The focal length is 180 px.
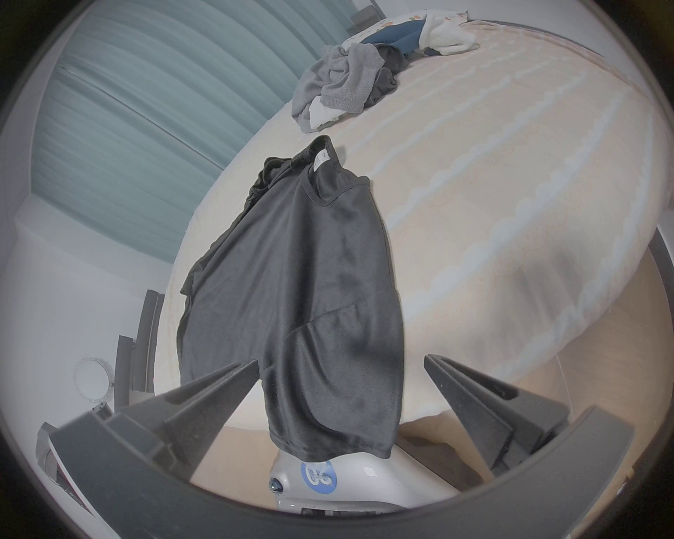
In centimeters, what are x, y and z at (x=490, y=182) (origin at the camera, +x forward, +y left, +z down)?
(10.8, -12.2, -6.9)

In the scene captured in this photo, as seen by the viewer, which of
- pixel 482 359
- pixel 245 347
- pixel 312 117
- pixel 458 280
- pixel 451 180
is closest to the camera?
pixel 482 359

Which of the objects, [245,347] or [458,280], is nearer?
[458,280]

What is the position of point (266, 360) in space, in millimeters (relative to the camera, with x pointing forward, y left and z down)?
(179, 76, 99)

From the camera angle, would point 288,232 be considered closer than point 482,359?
No

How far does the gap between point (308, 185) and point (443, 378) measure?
0.261 metres

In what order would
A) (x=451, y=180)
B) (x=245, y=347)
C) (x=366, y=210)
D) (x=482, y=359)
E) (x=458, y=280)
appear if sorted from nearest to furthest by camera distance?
(x=482, y=359)
(x=458, y=280)
(x=451, y=180)
(x=366, y=210)
(x=245, y=347)

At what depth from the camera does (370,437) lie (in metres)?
0.105

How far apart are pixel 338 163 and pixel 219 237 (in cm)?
35.2

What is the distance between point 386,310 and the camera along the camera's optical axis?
12.6cm

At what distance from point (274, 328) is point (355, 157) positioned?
0.768ft

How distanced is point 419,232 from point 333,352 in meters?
0.117

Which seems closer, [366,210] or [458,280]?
[458,280]

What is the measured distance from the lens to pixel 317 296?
171mm

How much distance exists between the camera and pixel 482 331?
0.285ft

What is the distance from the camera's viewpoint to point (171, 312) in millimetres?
576

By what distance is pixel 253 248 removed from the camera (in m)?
0.284

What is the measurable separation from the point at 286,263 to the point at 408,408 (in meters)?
0.178

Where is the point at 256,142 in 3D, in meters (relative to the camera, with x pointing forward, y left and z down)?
(0.745, 0.396, -0.632)

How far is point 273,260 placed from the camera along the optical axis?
23.6 centimetres

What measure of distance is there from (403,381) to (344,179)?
0.693 feet

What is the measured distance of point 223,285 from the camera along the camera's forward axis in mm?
312

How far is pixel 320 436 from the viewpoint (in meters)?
0.117
